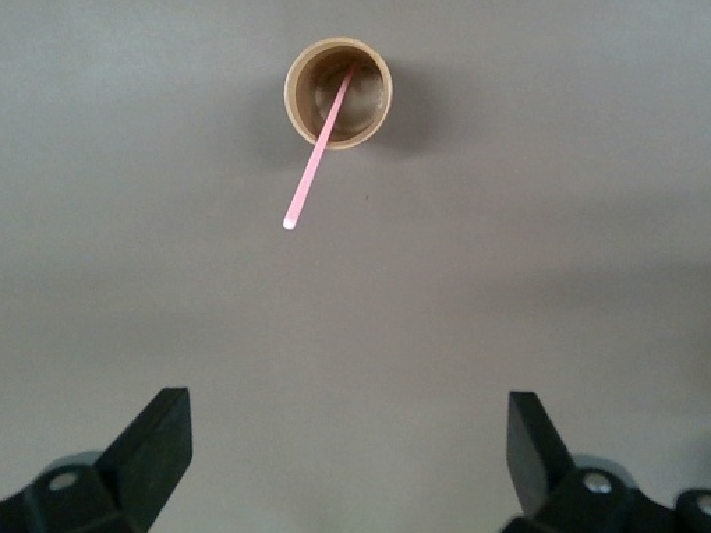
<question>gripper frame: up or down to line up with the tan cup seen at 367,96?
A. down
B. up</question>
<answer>B. up</answer>
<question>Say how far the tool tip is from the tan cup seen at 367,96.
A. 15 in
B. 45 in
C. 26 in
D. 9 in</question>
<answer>A. 15 in</answer>
